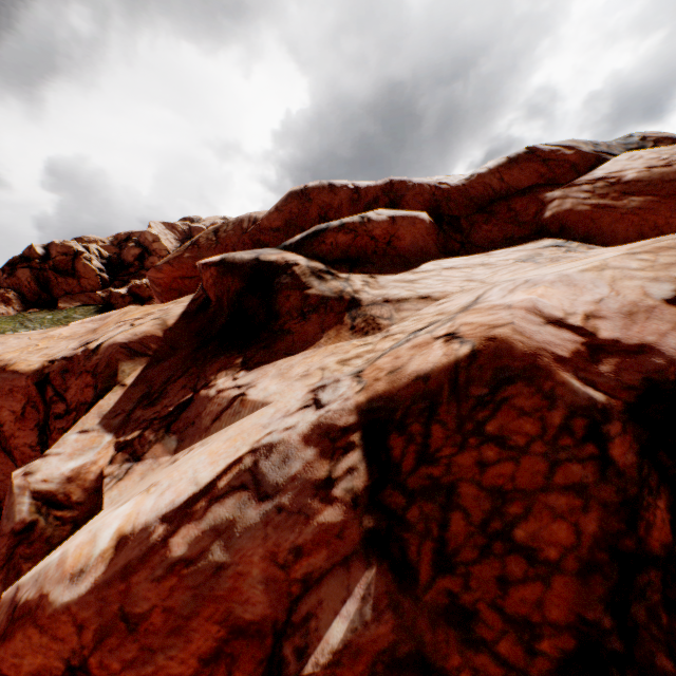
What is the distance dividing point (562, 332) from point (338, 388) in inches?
163

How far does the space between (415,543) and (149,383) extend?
11447 mm

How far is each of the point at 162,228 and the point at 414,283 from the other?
82603 millimetres

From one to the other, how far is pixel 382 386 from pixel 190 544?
3829mm

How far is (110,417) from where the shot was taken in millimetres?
11305

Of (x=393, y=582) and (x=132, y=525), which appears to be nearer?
(x=393, y=582)

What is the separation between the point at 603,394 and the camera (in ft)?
14.0

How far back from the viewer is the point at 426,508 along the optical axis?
4.67 meters

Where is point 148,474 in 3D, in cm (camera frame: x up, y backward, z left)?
(-375, -927, 520)

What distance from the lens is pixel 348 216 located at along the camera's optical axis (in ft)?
60.6

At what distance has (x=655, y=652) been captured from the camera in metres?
3.45

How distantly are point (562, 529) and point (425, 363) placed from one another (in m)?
2.88

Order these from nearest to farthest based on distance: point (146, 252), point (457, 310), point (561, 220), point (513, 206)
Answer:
point (457, 310), point (561, 220), point (513, 206), point (146, 252)

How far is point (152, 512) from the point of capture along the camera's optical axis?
5.53 m

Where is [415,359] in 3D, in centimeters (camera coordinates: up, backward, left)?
(-40, -627, -144)

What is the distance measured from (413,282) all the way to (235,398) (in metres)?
7.10

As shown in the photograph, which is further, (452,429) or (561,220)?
(561,220)

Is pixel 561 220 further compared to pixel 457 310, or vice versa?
pixel 561 220

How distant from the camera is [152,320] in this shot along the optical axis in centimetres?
1553

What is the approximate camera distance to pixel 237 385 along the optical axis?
10141 millimetres

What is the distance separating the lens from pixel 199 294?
17.2 m

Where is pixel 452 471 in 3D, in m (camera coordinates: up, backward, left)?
(-1.85, -4.68, -1.59)

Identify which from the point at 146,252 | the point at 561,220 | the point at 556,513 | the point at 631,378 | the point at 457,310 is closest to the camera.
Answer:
the point at 556,513
